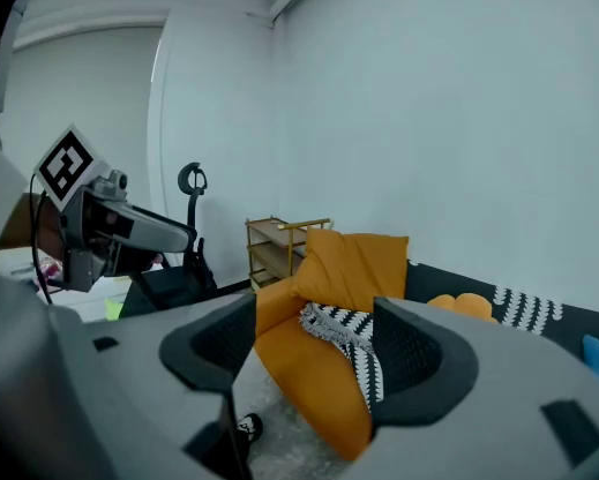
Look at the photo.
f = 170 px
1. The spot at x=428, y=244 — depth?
Around 65.5cm
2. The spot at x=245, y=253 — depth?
Around 159.8cm
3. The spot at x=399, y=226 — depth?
Around 75.0cm
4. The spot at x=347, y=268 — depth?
Around 75.2cm
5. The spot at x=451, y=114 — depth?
Around 42.1cm
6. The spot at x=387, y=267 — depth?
Around 70.3cm
